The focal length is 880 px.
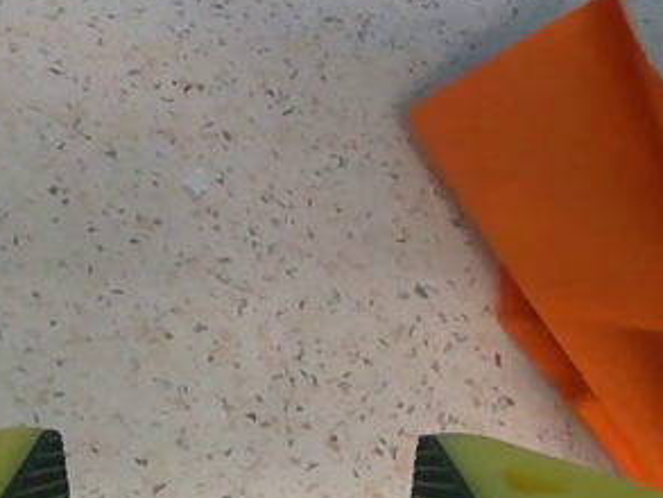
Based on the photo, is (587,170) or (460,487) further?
(587,170)

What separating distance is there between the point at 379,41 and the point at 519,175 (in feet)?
0.204

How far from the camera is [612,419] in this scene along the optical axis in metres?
0.266

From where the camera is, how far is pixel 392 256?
0.874 feet

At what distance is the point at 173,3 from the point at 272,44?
34mm

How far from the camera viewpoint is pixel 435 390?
258 millimetres

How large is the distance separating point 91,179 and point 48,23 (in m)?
0.052

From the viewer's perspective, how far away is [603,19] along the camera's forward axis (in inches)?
11.84

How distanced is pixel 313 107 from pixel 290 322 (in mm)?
69

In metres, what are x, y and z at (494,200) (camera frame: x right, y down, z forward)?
(0.050, -0.016, 0.281)

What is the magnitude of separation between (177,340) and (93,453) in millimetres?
36

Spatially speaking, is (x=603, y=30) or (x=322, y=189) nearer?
(x=322, y=189)

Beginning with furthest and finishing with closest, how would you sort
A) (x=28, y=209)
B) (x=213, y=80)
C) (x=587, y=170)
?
(x=587, y=170), (x=213, y=80), (x=28, y=209)

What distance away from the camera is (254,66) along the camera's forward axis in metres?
0.271

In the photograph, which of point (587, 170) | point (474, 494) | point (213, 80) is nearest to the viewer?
point (474, 494)

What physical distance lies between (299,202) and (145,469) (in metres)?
0.087

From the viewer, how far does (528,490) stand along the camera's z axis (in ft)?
0.269

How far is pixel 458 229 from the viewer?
0.909 feet

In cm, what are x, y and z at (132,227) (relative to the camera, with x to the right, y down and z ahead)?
(-5.5, -0.6, 24.1)

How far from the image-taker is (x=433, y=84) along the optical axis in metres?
0.292

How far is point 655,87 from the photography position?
11.61 inches

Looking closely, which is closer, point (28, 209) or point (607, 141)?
point (28, 209)

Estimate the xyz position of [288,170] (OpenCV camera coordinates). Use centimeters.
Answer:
(-1.3, -2.3, 26.3)
